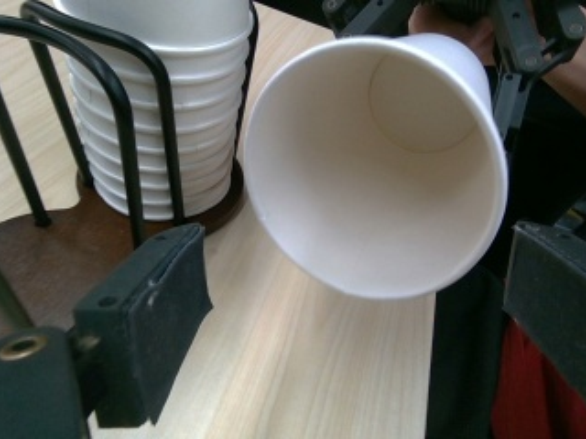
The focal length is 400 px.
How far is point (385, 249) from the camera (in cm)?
16.0
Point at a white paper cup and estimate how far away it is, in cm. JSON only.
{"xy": [376, 167], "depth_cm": 18.9}
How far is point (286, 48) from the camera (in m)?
0.462
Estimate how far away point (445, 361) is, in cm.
30.6
